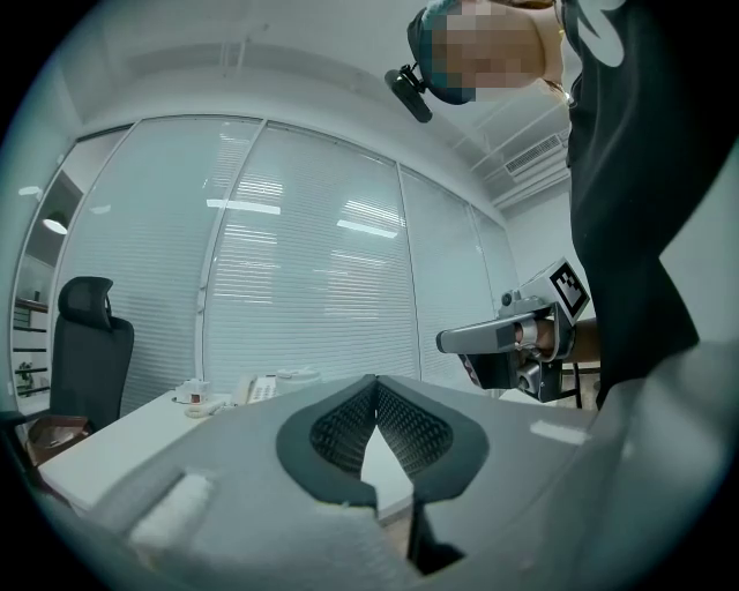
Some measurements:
estimated depth of the spot at pixel (x=223, y=210)	62.6 cm.
d_depth(the spot at pixel (x=470, y=159), the spot at pixel (x=371, y=192))	94.0 cm.
nearer the camera, the spot at pixel (x=486, y=261) or the spot at pixel (x=260, y=146)	The spot at pixel (x=260, y=146).
